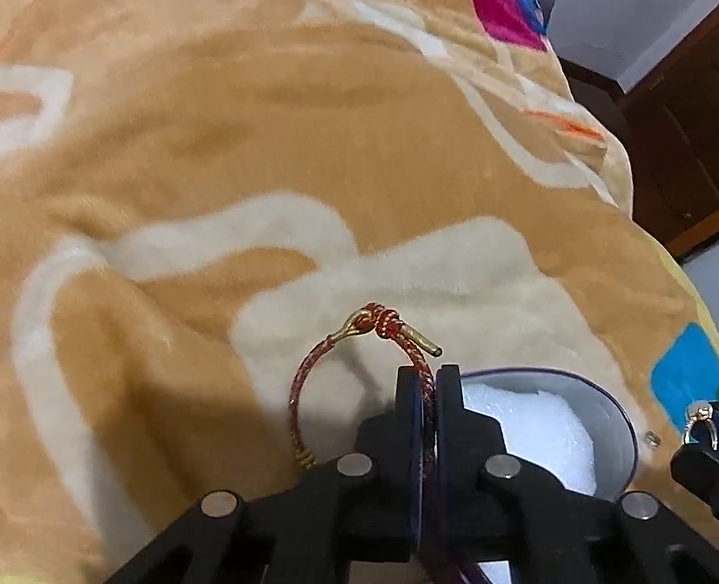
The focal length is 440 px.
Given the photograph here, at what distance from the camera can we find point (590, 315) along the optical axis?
0.222 meters

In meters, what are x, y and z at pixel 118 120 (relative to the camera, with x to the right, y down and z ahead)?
(-0.107, -0.071, 0.159)

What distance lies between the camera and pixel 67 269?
0.426 ft

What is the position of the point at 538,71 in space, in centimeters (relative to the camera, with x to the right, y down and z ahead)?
(22.4, -28.7, 48.3)

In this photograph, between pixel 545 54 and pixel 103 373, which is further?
pixel 545 54

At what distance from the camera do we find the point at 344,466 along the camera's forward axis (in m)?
0.084

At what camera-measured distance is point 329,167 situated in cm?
17.9

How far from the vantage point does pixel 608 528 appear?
2.40 inches

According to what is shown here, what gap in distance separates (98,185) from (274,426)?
11.6 centimetres

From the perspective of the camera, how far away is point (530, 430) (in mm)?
160

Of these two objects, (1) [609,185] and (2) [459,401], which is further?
(1) [609,185]

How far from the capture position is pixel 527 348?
199 millimetres

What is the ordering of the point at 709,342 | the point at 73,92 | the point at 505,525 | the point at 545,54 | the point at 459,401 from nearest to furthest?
the point at 505,525 → the point at 459,401 → the point at 73,92 → the point at 709,342 → the point at 545,54

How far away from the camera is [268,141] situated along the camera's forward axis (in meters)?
0.173

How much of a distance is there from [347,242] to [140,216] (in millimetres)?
85

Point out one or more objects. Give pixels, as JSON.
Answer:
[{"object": "red-and-gold cord bracelet", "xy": [306, 380]}]

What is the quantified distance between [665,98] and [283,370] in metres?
2.136

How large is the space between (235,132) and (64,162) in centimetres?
7.9
